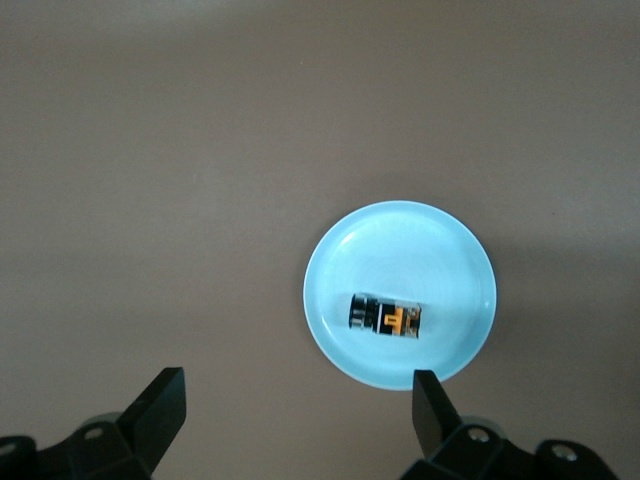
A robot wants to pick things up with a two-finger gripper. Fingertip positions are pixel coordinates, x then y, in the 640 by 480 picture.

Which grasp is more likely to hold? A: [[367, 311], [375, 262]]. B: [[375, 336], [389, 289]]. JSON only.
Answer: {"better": "B", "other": "finger_hits_object"}

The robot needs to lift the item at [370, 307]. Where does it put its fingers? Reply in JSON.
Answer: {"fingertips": [[379, 337], [387, 288]]}

